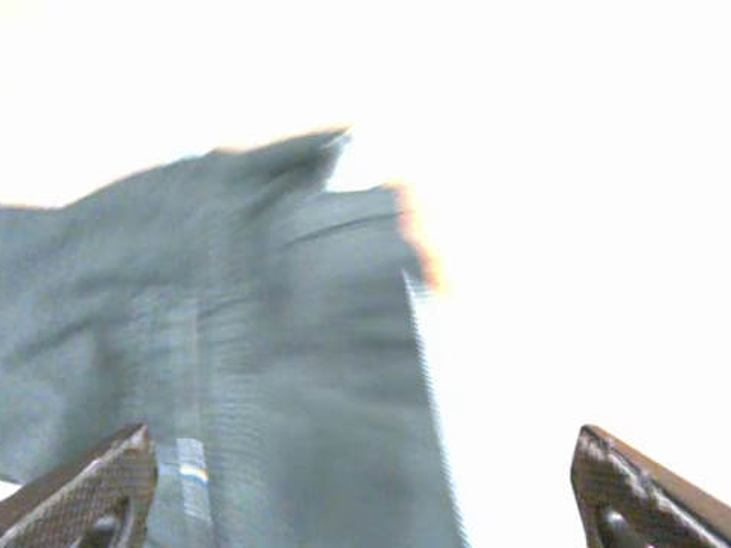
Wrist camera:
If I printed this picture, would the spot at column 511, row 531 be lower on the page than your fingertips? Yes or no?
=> Yes.
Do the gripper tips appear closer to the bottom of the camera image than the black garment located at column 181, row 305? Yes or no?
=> Yes.
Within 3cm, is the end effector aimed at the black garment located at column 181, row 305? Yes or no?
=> no
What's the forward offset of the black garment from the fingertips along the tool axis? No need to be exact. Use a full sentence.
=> The remaining forward travel before the fingers are even with the black garment is 9cm.
